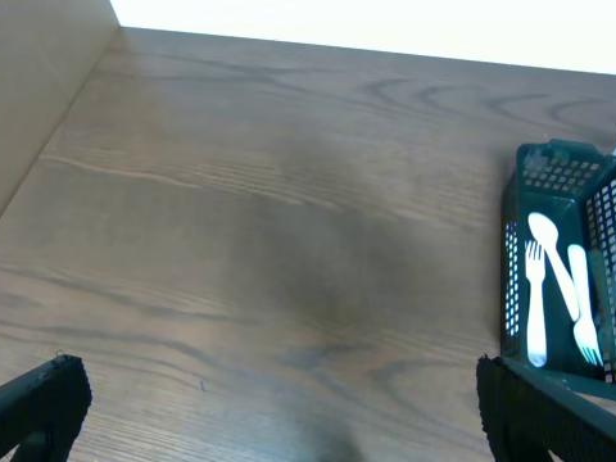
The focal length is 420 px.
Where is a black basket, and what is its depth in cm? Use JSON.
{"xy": [570, 184], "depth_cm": 55.4}
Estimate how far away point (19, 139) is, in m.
0.649
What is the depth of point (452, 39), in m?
0.702
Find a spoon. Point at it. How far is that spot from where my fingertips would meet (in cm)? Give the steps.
Where the fingertips would meet: at (272, 378), depth ~ 9.5 cm
Spoon: at (544, 230), depth ~ 54.6 cm
Forward = object depth - fingertip depth = 54.6 - 9.5 = 45.1 cm
Right of the fingertips ~ 35.5 cm
Down from the fingertips ~ -3.5 cm
Total distance = sqrt(forward**2 + right**2 + down**2) = sqrt(45.1**2 + 35.5**2 + (-3.5)**2) = 57.5 cm
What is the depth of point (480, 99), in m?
0.680
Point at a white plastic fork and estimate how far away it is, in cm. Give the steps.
Location: (584, 326)
Opposite edges: (572, 245), (590, 363)
Span in pixels = sqrt((590 - 572)**2 + (363 - 245)**2) = 119 px
True span ~ 15.0 cm
Depth = focal length * true span / span in pixels = 420 * 15.0 / 119 = 52.9 cm
